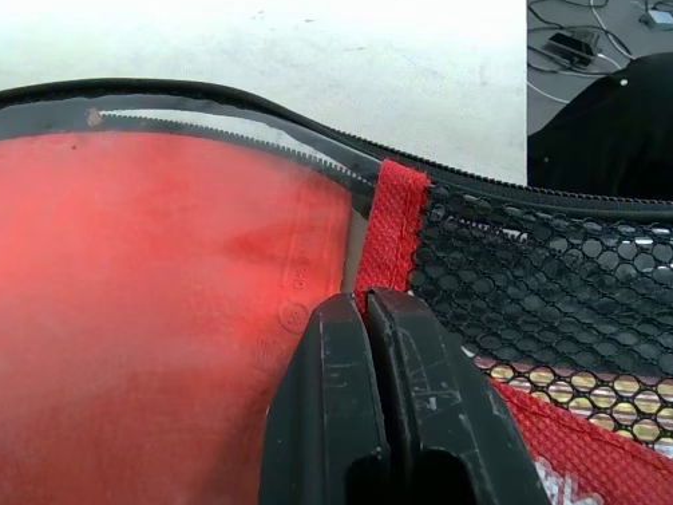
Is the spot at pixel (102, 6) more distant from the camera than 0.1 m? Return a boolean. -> True
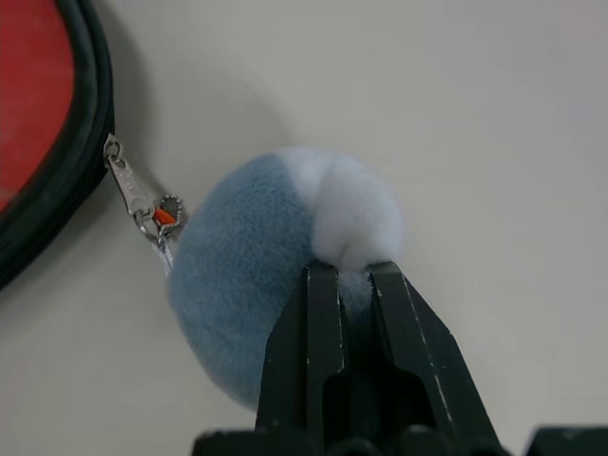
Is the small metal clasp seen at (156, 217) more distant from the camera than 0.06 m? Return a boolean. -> True
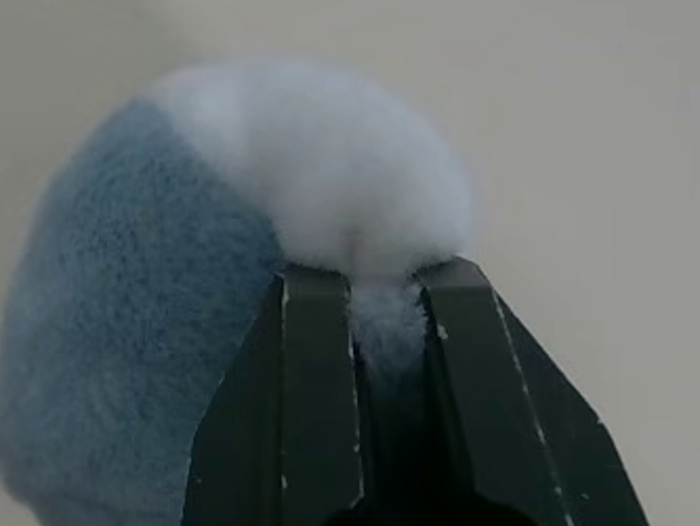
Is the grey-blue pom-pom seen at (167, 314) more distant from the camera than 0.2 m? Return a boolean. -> False
